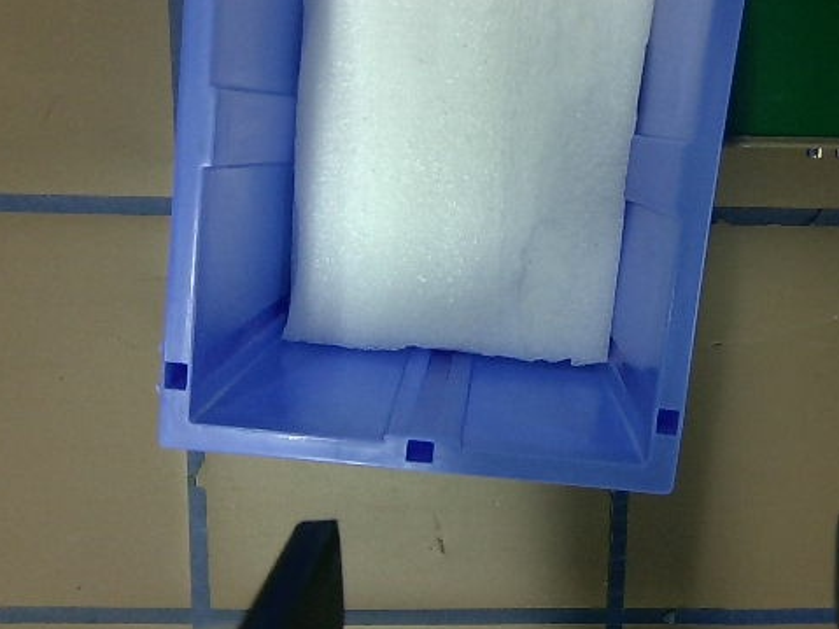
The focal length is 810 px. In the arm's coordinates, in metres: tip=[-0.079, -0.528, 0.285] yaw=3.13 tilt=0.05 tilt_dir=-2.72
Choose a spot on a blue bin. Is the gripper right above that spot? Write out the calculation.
Blue bin: pixel (244, 391)
Spot straight below the gripper: (525, 312)
Error right in the picture ≈ -0.124 m
Error up in the picture ≈ -0.019 m
Picture right, in the arm's axes = (cos(yaw), sin(yaw)) = (cos(3.13), sin(3.13)) = (-1.000, 0.012)
Picture up, in the arm's axes = (-sin(yaw), cos(yaw)) = (-0.012, -1.000)
Move = error right × picture right + error up × picture up = -0.124 × (-1.000, 0.012) + (-0.019) × (-0.012, -1.000) = (0.124, 0.018) m
Goal = tip + move = (-0.079, -0.528) + (0.124, 0.018) = (0.045, -0.510) m
Length of the move = √(0.124² + 0.018²) = 0.125 m
Lined up (within 0.02 m)? 0.125 ≥ 0.02, so no
